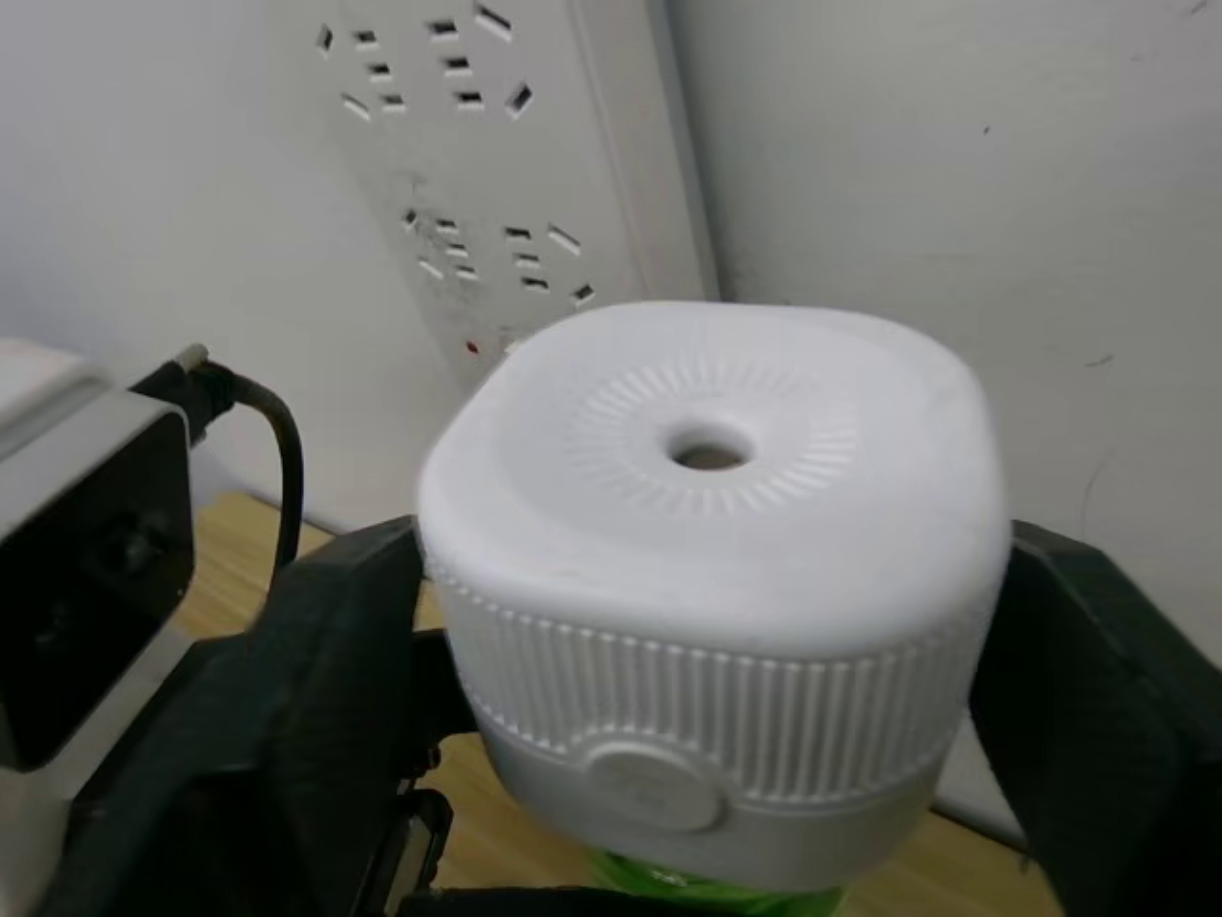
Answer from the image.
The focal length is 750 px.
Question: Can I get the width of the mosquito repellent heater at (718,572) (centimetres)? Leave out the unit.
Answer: 5.4

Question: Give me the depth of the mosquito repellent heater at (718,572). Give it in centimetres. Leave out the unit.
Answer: 6.4

